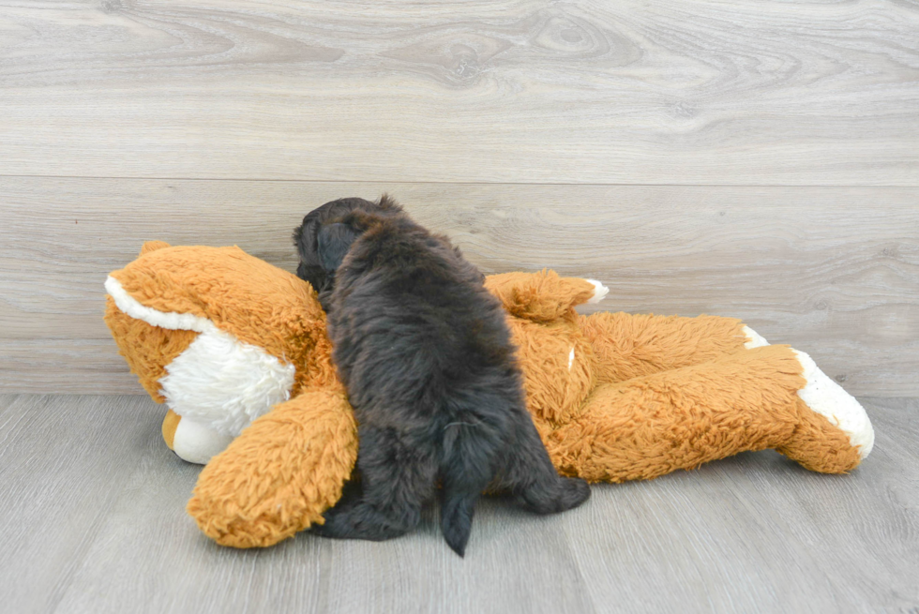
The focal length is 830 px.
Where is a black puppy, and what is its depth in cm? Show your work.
Pixel: (421, 376)
Opposite edges: (354, 199), (463, 550)
Span in the image = √((463 - 354)² + (550 - 199)²) = 368 px
Physical span ≈ 27.1 cm
Depth = focal length × physical span / span in the image = 830 × 27.1 / 368 = 61.1 cm
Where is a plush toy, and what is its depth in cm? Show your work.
Pixel: (566, 360)
Opposite edges: (133, 371), (859, 405)
Span in the image = √((859 - 133)² + (405 - 371)²) = 727 px
Physical span ≈ 59.8 cm
Depth = focal length × physical span / span in the image = 830 × 59.8 / 727 = 68.3 cm
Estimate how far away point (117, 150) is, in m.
0.782
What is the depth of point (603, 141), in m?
0.810
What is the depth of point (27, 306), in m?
0.827
